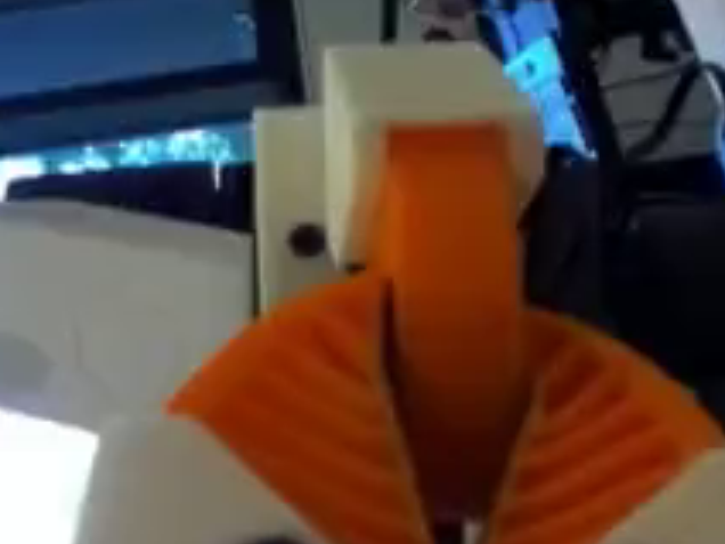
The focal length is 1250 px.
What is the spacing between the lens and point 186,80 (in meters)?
3.361

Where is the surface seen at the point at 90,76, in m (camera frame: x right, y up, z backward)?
(-0.722, 0.522, -3.365)

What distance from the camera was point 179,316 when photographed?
0.312m

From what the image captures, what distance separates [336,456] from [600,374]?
0.039 m

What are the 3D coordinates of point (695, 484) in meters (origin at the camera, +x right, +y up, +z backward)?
(0.042, -0.027, -0.158)

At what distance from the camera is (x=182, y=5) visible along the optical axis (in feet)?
11.496

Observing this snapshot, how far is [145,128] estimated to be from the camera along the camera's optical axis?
3.289 meters

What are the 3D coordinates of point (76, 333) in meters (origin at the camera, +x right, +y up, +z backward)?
(-0.072, -0.015, -0.324)

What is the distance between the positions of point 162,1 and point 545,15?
284.6cm

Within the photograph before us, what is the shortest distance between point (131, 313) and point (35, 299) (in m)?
0.029

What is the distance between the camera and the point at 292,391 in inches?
6.80

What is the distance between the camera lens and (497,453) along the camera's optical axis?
6.96 inches

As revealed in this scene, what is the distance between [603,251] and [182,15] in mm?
3208

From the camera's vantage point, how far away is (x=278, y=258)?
293 millimetres

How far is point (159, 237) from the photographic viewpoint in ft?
1.050

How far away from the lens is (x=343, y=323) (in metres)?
0.180
